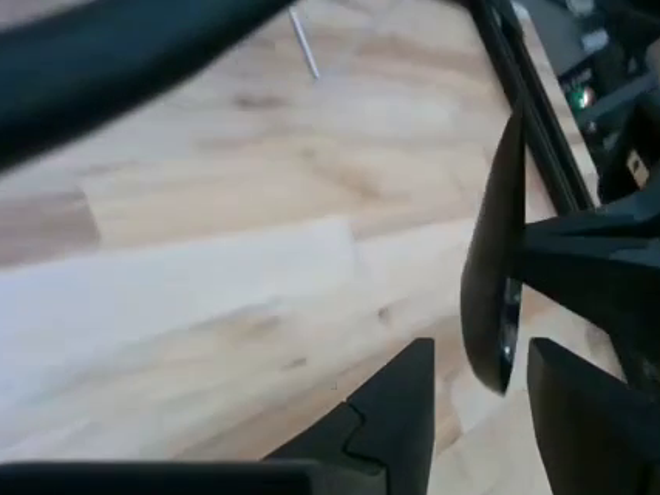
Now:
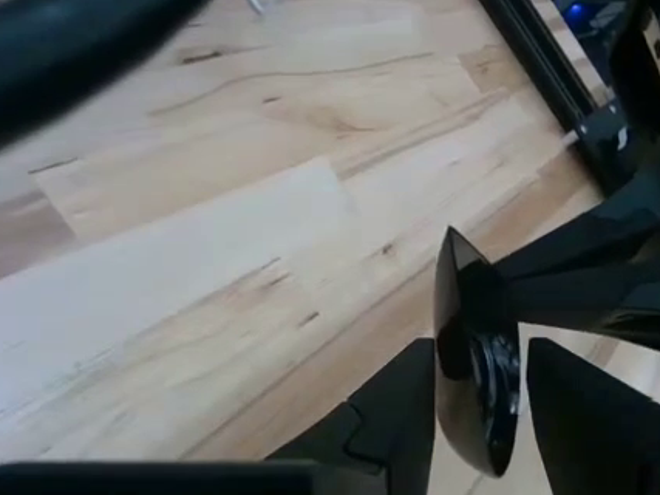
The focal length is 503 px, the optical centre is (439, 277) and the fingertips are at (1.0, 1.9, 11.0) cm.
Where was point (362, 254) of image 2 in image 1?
[358, 313]
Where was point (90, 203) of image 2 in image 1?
[122, 213]
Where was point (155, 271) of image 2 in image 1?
[164, 288]
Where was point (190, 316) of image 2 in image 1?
[185, 336]
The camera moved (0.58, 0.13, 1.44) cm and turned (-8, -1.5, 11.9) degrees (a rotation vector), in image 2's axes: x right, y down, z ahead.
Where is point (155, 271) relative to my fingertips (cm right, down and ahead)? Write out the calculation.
Match in image 1: (164, 288)
Lens distortion: small
Without the rotation = (164, 288) rotated by (8, 1.5, -11.9) degrees = (182, 273)
Parallax in x = 182 - 155 = 27 px
Pixels from centre = 182 - 439 = -257 px
Depth = (focal length × move right - pixels from centre × move ahead) / parallax = (503 × 0.58 - (-257) × 1.44) / 27 = (291.74 - (-370.08)) / 27 = 661.82 / 27 = 24.5 cm
Right of the camera ≈ -14.0 cm
Down from the camera ≈ -0.3 cm
From the fingertips = (right, down, depth) - fingertips = (-14.0, -0.3, 24.5) - (1.0, 1.9, 11.0) = (-15.0, -2.2, 13.5) cm
Is that point where the fingertips would close? no
